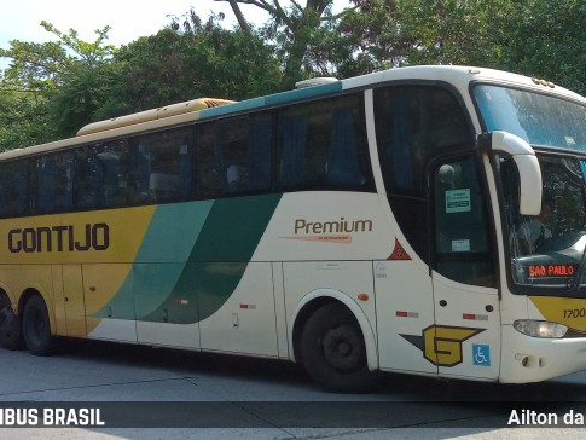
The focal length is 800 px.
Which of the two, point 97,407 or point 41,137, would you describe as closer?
point 97,407

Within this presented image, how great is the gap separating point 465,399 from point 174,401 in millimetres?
3258

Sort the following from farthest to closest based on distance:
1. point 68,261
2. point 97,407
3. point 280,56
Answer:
point 280,56
point 68,261
point 97,407

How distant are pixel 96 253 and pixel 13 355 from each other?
293cm

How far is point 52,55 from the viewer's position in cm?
3706

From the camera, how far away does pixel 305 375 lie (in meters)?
10.7

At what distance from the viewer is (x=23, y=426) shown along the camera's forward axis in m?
8.05

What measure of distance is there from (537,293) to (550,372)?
76cm

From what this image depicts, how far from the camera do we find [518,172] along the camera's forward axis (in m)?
6.98

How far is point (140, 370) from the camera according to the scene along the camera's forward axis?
11740 mm

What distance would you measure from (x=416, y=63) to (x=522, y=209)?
1011 centimetres

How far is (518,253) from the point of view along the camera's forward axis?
7449 mm

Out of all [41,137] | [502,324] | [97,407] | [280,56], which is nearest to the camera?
[502,324]

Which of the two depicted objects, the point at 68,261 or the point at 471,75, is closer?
the point at 471,75

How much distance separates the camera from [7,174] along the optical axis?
1433cm

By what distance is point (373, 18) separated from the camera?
2115 cm

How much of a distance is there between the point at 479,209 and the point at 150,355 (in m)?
7.65

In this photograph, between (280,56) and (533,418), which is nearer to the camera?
(533,418)

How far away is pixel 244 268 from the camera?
33.0ft

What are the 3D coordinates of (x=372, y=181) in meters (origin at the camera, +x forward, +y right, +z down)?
(8.59, 0.86, -0.41)

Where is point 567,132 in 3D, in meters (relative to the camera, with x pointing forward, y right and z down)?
(8.38, 2.90, -0.93)

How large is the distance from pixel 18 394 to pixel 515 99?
22.3ft

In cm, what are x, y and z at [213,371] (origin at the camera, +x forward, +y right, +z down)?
(1140, -114, 217)
